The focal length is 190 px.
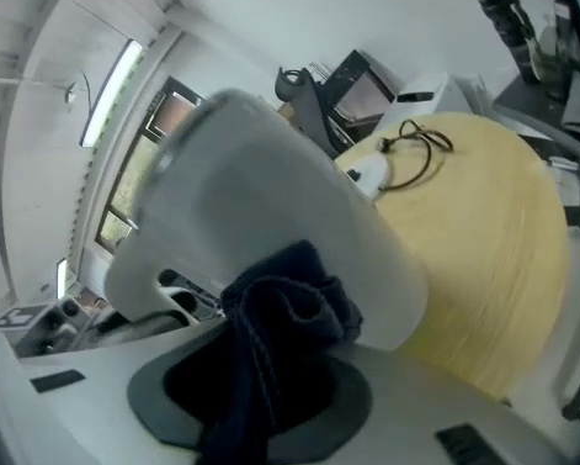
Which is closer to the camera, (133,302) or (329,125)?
(133,302)

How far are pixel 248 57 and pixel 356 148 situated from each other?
203.5 cm

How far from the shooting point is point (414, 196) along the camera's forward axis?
0.241 meters

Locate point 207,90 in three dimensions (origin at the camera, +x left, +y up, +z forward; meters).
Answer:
(0.988, 1.834, 1.850)

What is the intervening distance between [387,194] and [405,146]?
0.380ft

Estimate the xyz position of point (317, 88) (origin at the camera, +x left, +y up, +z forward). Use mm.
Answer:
(-161, 710, 790)

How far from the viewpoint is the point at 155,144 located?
2187 mm

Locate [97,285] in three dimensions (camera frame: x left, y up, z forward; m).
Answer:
(4.137, -1.253, 2.681)

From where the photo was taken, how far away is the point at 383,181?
30.0 centimetres

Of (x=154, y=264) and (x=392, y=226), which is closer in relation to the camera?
(x=154, y=264)

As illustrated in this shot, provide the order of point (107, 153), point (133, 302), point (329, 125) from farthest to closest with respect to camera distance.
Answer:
1. point (107, 153)
2. point (329, 125)
3. point (133, 302)

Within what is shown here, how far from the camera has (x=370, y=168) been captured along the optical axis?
0.339 m

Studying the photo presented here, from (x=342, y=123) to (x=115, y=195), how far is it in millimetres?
3623

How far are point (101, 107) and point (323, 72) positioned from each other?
2072 mm

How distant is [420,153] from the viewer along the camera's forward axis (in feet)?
0.888

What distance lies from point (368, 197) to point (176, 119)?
297.1 cm

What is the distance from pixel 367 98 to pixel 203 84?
1.977m

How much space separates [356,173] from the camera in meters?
0.350

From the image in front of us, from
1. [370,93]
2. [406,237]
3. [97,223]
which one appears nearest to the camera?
[406,237]

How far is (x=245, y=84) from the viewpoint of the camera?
1.874 metres

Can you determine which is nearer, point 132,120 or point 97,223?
point 132,120

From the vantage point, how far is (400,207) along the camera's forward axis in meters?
0.251

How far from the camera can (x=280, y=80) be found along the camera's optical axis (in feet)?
2.905
